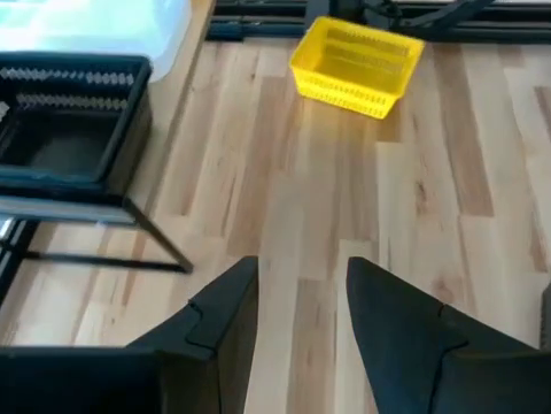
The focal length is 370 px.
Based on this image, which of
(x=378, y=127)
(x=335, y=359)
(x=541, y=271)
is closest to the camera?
(x=335, y=359)

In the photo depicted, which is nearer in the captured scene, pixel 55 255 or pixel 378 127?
pixel 55 255

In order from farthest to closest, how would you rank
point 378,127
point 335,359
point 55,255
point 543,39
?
point 543,39
point 378,127
point 55,255
point 335,359

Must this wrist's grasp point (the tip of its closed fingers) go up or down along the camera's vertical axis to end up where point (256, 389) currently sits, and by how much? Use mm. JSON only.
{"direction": "down", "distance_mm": 152}

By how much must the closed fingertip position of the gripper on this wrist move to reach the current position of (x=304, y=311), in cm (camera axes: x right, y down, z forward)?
(2.0, 8.7, 27.4)

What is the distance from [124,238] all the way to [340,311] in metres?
0.259

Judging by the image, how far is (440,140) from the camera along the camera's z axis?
481mm

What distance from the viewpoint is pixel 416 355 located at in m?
0.066

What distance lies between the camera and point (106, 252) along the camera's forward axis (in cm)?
42.8

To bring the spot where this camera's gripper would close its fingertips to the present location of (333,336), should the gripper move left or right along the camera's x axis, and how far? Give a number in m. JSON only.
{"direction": "right", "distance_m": 0.048}

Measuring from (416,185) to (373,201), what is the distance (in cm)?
5.8

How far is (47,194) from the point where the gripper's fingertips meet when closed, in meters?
0.222

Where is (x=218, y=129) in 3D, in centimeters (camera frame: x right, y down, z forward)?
(-7.8, -10.6, 51.0)

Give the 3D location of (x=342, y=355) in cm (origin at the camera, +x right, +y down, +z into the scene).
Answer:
(6.5, 14.5, 36.0)

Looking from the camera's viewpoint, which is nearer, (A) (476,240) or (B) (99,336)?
(B) (99,336)

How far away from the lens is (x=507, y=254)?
0.401m

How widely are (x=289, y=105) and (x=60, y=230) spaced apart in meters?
0.337

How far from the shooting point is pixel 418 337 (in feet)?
0.213

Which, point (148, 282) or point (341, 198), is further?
point (341, 198)

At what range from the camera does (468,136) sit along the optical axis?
1.580 ft

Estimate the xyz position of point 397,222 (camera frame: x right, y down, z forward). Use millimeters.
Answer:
(140, 18, 427)

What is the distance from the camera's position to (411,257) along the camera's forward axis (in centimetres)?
40.5

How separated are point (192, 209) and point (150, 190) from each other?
6.28 inches

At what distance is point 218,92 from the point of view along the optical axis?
545 millimetres

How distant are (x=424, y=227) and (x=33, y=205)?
0.381 metres

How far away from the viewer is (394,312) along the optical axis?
0.241 feet
